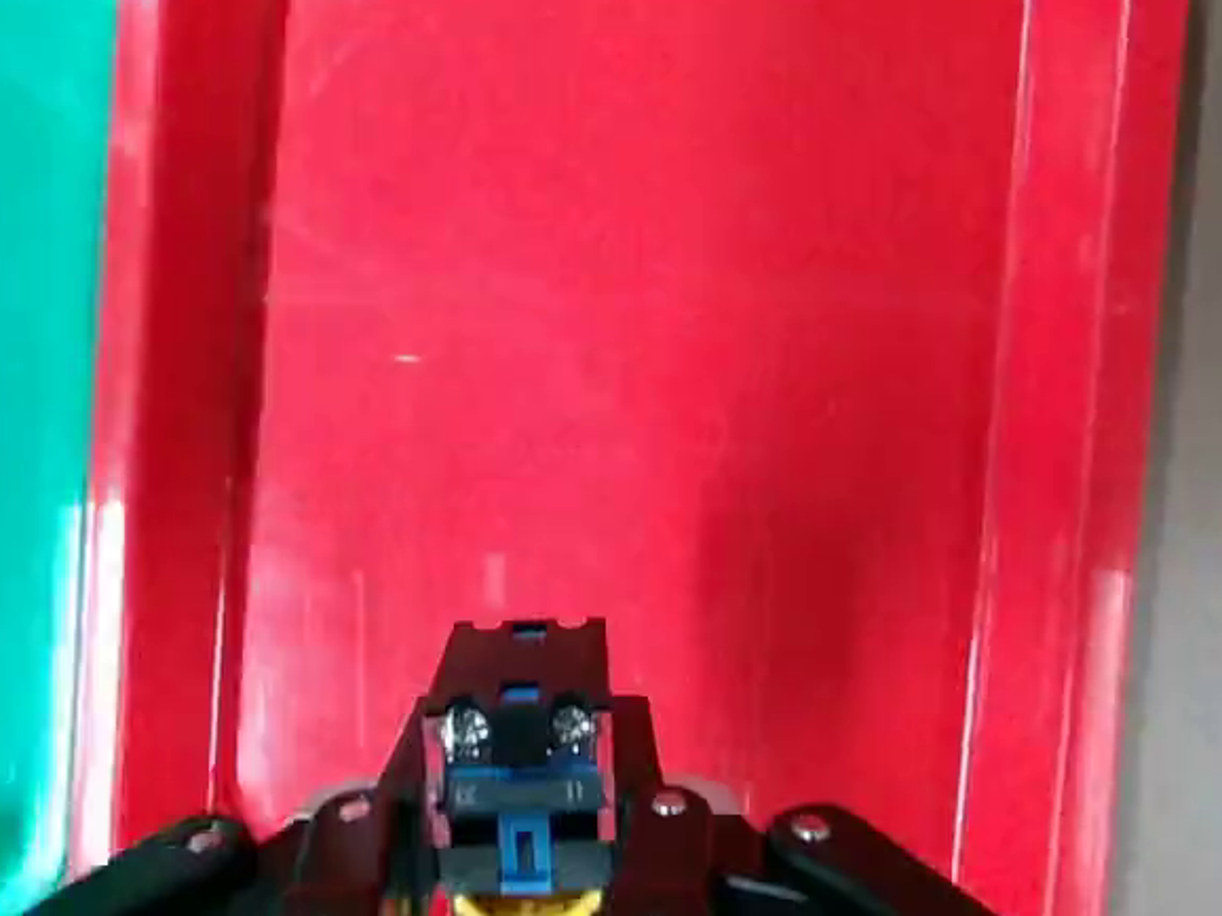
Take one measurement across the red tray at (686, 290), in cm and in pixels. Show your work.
Actual size ~ 26.0 cm
Edges: (101, 353), (1142, 444)
Size in pixels = sqrt((1142 - 101)**2 + (444 - 353)**2) = 1045 px
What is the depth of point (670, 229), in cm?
22.8
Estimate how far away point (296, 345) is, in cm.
23.7
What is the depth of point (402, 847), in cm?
11.3
